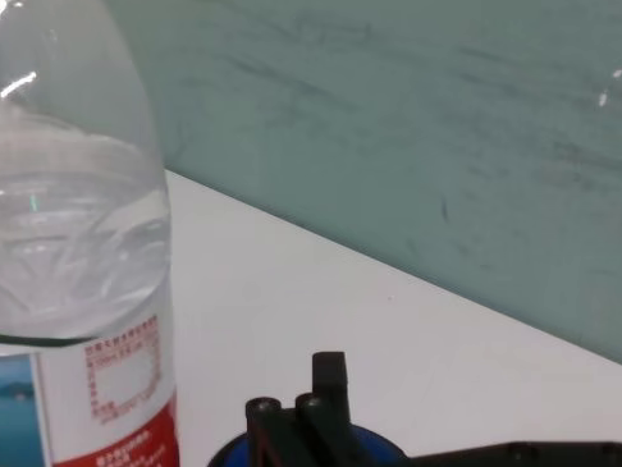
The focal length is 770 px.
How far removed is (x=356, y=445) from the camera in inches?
5.22

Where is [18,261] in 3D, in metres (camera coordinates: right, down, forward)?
(-0.061, 0.006, 0.163)

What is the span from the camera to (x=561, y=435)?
340mm

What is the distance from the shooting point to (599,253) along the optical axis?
39.0 cm

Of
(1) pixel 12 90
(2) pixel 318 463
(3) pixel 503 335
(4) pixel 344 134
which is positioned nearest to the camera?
(2) pixel 318 463

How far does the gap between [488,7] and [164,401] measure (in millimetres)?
283

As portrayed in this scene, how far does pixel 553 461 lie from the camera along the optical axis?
0.395 feet

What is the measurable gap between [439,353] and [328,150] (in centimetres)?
17.0

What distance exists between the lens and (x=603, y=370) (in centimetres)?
38.9

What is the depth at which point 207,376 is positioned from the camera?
37.4cm

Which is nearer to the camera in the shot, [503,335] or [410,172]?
[503,335]

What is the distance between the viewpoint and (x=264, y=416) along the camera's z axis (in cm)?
14.3

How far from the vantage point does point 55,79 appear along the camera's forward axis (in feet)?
0.532

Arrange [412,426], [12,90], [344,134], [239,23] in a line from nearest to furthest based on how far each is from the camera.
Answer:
[12,90] < [412,426] < [344,134] < [239,23]

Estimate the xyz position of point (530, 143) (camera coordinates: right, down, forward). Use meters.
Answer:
(0.113, -0.046, 0.401)

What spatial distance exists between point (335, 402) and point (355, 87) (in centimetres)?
34.7

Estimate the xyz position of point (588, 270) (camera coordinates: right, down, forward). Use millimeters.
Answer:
(141, 19, 397)

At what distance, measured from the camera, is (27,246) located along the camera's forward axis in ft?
0.535

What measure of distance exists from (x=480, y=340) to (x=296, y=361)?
0.100 metres

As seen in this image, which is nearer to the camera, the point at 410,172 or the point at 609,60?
the point at 609,60

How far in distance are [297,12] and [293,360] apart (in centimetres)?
23.0

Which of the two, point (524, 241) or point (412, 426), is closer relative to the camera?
point (412, 426)

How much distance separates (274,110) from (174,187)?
0.381ft
